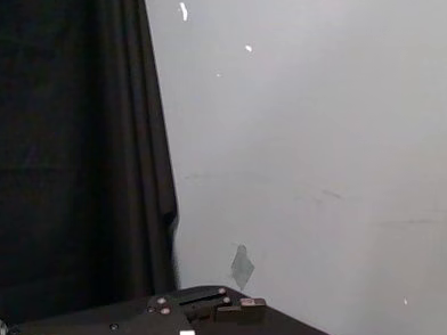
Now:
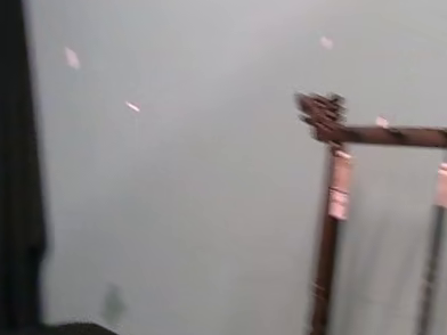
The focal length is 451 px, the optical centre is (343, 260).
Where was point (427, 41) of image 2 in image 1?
out of view
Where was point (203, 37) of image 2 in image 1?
out of view
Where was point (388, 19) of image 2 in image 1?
out of view
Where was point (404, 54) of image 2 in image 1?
out of view
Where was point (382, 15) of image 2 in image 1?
out of view
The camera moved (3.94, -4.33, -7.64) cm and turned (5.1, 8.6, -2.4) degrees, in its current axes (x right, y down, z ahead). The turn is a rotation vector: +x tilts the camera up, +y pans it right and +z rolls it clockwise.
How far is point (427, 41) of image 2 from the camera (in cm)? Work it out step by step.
Same point in image 1: out of view, so can't triangulate
Depth by eye ≈ 44.5 cm
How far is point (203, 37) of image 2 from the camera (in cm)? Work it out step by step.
Same point in image 1: out of view, so can't triangulate
Depth by eye ≈ 64.5 cm
